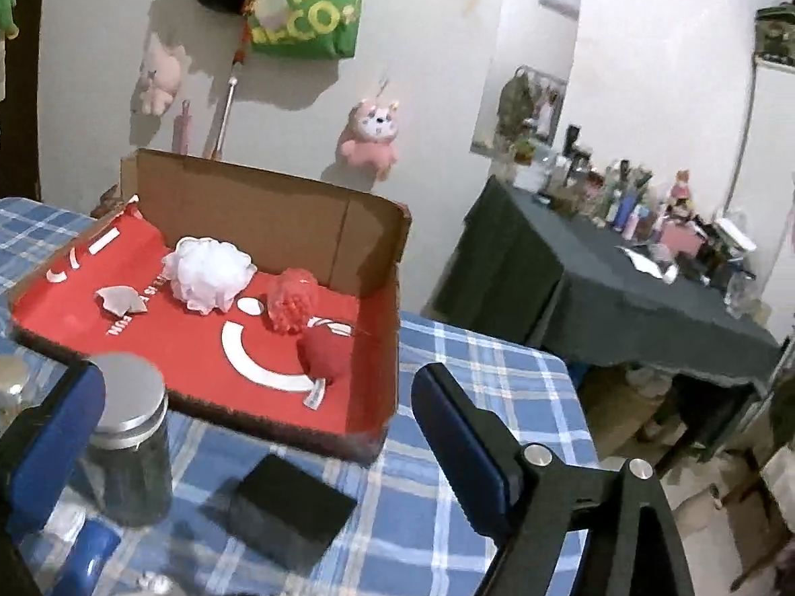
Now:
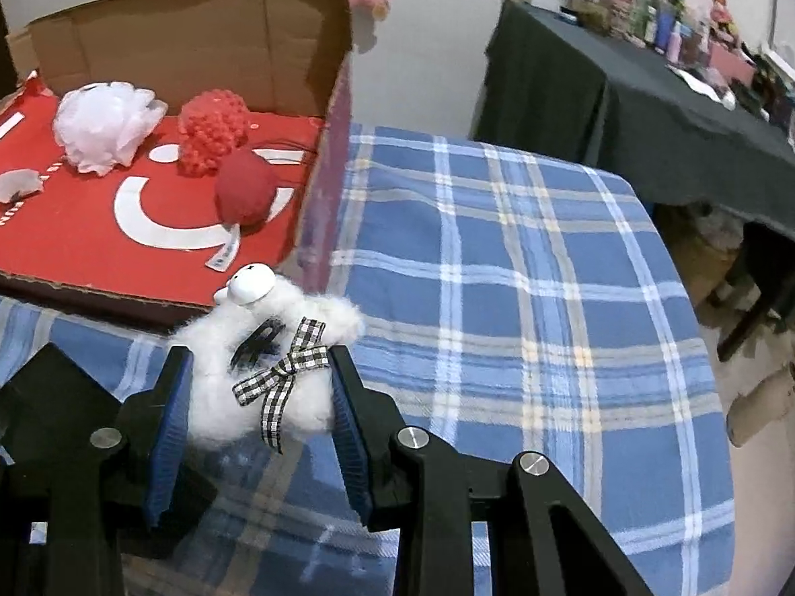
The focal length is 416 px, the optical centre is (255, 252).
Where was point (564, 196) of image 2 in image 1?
[517, 373]
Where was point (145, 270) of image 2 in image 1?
[260, 401]
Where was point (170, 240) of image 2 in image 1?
[272, 380]
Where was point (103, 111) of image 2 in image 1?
[219, 268]
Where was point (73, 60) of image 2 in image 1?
[171, 198]
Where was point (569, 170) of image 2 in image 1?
[522, 354]
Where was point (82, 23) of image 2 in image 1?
[192, 172]
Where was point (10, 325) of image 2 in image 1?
hidden
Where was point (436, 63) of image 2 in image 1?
[419, 224]
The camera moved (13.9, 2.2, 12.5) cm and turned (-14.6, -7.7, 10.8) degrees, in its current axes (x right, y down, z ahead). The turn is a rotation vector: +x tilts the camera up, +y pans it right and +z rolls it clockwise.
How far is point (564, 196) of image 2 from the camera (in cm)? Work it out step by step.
Match in image 1: (517, 373)
Lens distortion: too large to triangulate
Depth ≈ 26.1 cm
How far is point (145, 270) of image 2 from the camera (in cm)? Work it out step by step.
Match in image 1: (260, 401)
Lens distortion: small
Corrected for the turn = (260, 401) rotated by (14.6, 7.7, -10.8) degrees = (332, 282)
Shift in x = 332 − 145 = 187 px
Pixels from centre = 332 − 255 = 77 px
Depth = (focal length × move right − pixels from centre × move ahead) / shift = (416 × 13.9 − 77 × 12.5) / 187 = (5782.4 − 962.5) / 187 = 4819.9 / 187 = 25.8 cm
